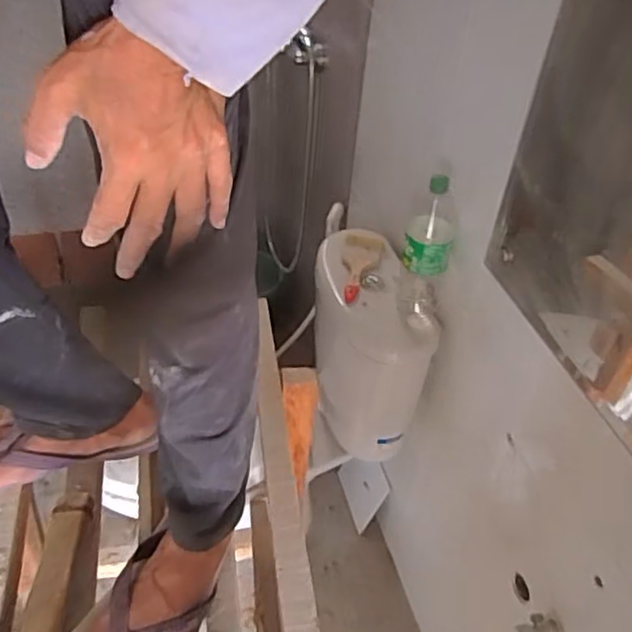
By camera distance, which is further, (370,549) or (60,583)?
(370,549)

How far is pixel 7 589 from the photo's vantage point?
649mm

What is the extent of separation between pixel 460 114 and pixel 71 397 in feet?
2.40

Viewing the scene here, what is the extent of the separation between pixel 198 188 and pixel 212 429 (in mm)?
229

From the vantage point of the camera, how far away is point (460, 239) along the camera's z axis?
1.04 metres

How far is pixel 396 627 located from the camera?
56.47 inches

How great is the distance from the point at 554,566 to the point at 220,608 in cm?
52.1

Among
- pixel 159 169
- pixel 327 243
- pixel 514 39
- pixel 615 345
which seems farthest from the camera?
pixel 327 243

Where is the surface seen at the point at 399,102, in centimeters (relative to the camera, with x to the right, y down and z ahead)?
(15.7, -39.8, 118.4)

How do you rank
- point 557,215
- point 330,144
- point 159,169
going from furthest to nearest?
point 330,144
point 557,215
point 159,169

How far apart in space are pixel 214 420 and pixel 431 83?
775 millimetres

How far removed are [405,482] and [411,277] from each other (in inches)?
19.62

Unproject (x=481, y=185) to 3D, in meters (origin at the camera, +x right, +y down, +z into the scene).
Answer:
(0.261, -0.206, 0.999)

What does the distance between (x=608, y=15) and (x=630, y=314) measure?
58.3cm

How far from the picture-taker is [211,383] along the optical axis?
50.3 centimetres

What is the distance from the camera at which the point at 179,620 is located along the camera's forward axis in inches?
23.94

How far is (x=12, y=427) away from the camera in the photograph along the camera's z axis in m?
0.76

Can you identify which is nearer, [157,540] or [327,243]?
[157,540]

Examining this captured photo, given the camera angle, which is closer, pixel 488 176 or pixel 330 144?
pixel 488 176

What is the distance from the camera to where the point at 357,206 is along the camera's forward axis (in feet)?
4.82

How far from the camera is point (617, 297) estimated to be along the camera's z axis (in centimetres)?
111.6

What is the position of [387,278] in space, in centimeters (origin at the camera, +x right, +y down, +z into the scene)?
(13.3, -7.0, 118.3)

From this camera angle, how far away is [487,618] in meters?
1.10
